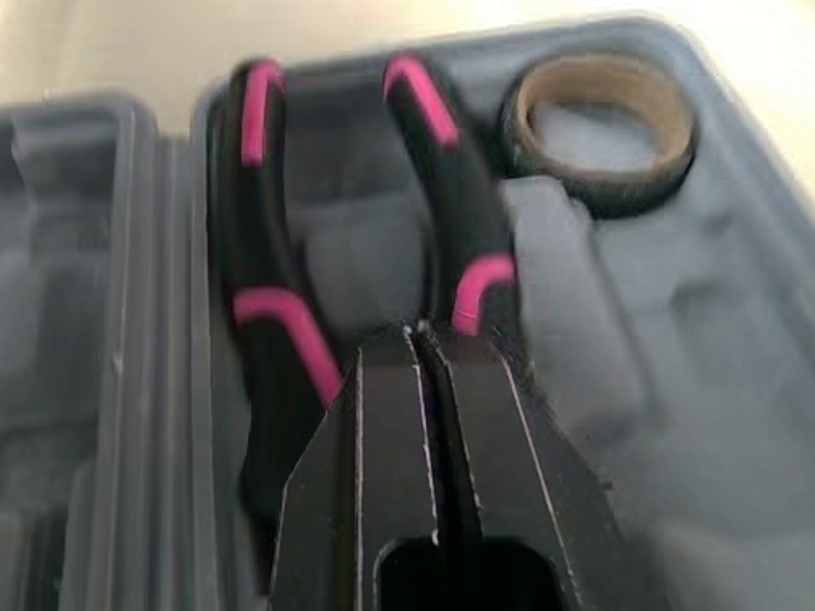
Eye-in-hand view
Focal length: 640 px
Swinging the camera left or right: which one points it more at the tape roll? -> Right.
Sliding the tape roll straight sideways out of the frame, which way is the longer trip, right or left? -> Left.
